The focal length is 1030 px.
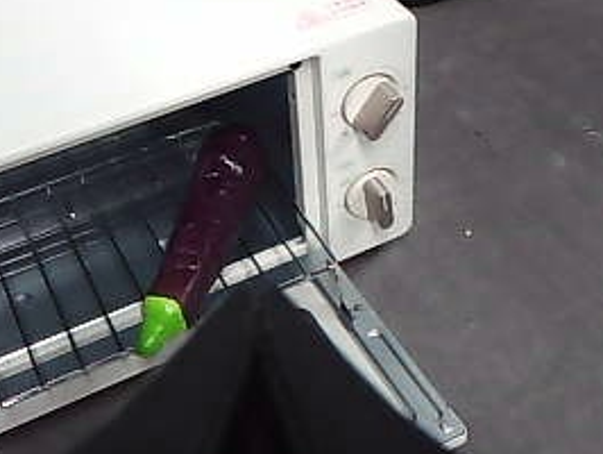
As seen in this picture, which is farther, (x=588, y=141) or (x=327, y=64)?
(x=588, y=141)

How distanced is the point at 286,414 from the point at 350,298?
54.4 centimetres

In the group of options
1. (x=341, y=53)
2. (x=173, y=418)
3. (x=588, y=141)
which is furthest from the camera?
(x=588, y=141)

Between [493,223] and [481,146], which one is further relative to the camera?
[481,146]

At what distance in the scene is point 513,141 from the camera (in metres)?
0.80

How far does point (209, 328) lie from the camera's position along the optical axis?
11.7cm

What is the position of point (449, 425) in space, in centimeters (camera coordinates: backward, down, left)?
(-58.8, 10.8, -8.1)

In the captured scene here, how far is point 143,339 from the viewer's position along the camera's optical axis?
576 millimetres

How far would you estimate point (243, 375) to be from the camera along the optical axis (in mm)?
108

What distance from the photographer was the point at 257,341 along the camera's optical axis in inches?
4.46

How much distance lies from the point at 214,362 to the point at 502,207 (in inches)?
26.07

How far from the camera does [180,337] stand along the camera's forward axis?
0.58m

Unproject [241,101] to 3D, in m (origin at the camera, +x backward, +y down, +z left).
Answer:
(-0.675, -0.083, 0.040)

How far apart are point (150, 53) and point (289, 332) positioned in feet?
1.51

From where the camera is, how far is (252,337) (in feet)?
0.38

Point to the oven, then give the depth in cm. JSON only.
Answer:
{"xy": [37, 21], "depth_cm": 58.4}

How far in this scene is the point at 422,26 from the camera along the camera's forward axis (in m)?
0.92

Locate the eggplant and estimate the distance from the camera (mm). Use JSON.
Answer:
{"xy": [205, 230], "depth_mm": 599}

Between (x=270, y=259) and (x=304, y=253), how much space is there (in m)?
0.02
